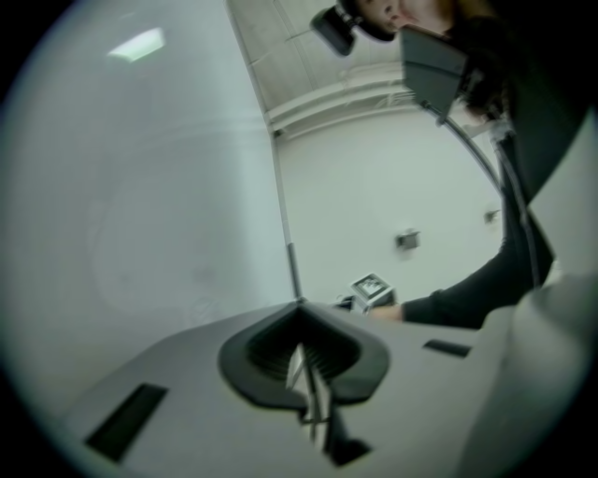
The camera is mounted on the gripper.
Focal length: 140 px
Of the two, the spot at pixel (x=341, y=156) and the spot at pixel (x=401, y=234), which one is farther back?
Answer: The spot at pixel (x=341, y=156).
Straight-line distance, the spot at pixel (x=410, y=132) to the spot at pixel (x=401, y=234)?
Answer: 1.24 m.
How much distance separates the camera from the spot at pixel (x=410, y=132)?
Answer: 1.14 m.
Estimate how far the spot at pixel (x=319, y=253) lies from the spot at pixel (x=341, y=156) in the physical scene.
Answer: 1.10 m.
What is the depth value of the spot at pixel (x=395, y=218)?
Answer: 1.21 m.
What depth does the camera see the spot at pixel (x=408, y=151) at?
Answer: 1.16 m.
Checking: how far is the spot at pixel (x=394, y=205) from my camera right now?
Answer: 1.22 m.
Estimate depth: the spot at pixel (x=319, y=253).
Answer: 1.47 m.
